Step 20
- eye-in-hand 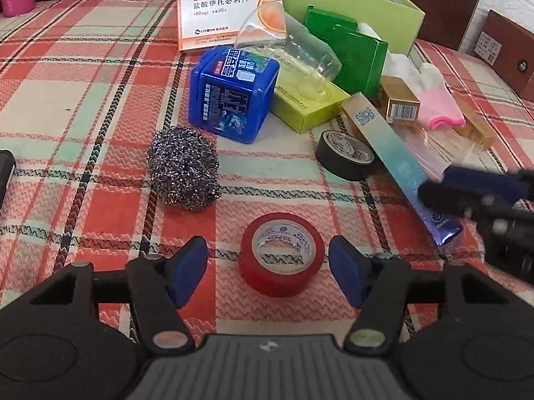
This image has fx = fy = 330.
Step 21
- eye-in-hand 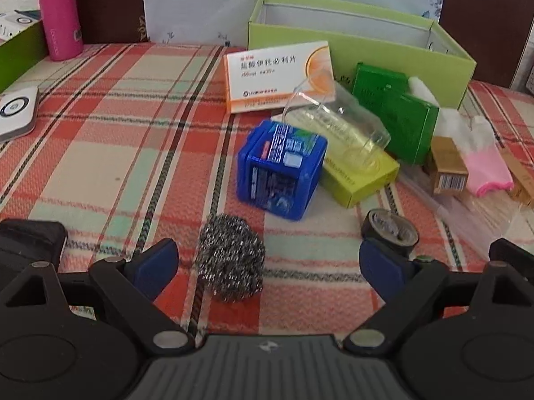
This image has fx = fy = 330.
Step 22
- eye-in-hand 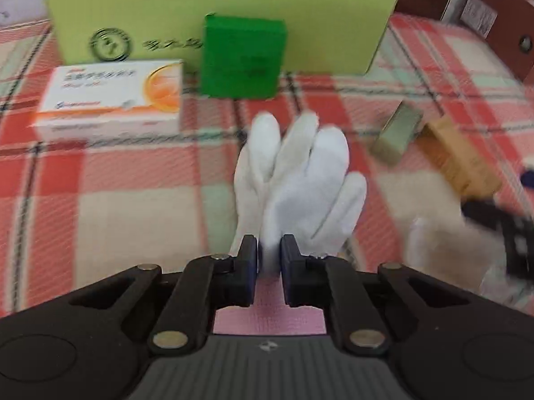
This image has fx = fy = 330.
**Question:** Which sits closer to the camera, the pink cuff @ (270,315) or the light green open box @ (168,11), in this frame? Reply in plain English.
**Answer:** The pink cuff is in front.

